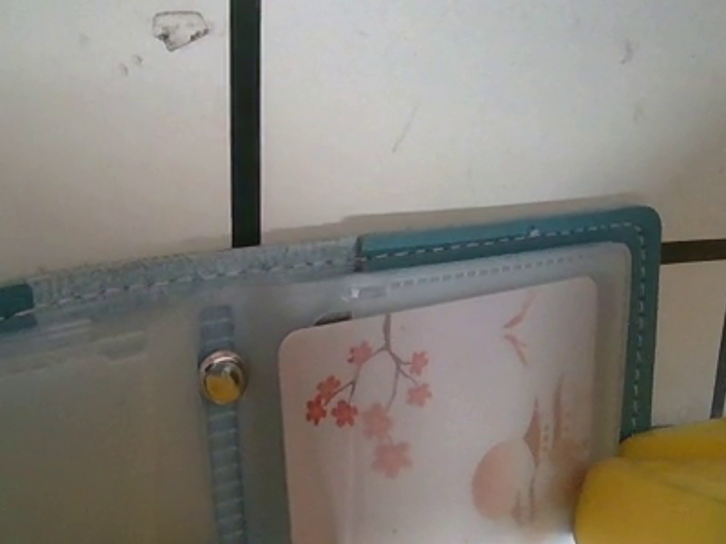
Is the card holder at (500, 236) more than 7 centimeters from where the picture was taken?
a) No
b) Yes
b) Yes

Distance of the table at (481, 48) from the lens?
a) 10 centimeters
b) 19 centimeters
a) 10 centimeters

Distance of point (191, 104) from the lens?
a) 1 centimeter
b) 8 centimeters
c) 2 centimeters
d) 4 centimeters
b) 8 centimeters

Depth ordering question: the blossom-printed credit card at (445, 428) in front of point (716, 283) relative to the camera?
a) Yes
b) No
a) Yes

Check whether the distance from the camera to point (648, 330) exceeds 5.5 centimeters.
a) No
b) Yes
b) Yes

How far off is the table at (481, 48) from the blossom-printed credit card at (445, 428)? Round it.
6 centimeters.

Can you tell how much farther the camera is from point (585, 262) than from point (338, 262)?
a) 4 centimeters
b) 16 centimeters
c) 2 centimeters
d) 8 centimeters
c) 2 centimeters

